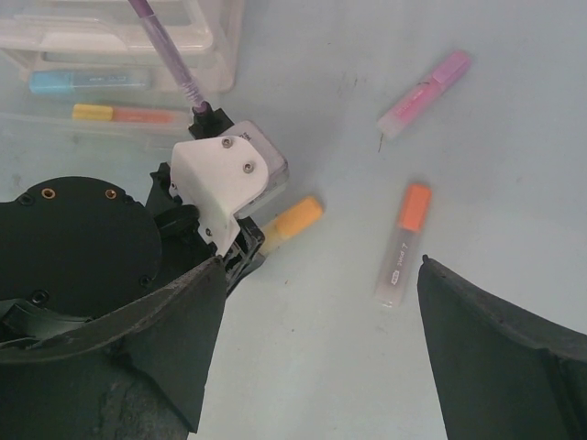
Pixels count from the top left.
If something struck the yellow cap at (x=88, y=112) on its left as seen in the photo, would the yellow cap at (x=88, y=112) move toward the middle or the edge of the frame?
the middle
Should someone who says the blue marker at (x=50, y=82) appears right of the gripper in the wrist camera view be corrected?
yes
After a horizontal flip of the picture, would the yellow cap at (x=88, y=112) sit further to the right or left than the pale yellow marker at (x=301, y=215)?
right
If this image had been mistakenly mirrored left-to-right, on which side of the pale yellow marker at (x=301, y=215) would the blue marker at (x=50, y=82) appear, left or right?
right
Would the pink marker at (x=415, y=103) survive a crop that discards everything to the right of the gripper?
no
